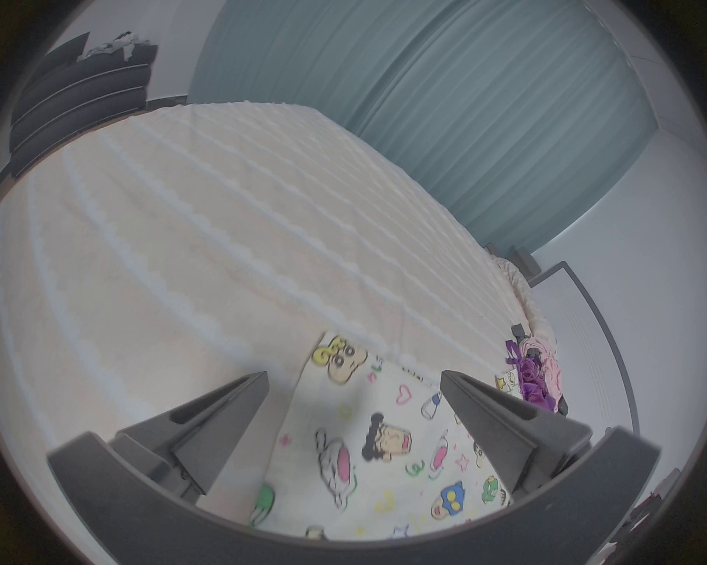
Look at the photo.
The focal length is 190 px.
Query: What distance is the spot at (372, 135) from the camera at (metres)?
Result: 1.047
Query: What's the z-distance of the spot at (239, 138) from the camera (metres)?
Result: 0.289
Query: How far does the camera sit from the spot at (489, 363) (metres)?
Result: 0.338
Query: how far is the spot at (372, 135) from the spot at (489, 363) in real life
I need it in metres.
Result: 1.345
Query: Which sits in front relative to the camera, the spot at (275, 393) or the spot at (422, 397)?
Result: spot at (275, 393)
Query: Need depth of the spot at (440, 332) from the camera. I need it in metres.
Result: 0.290
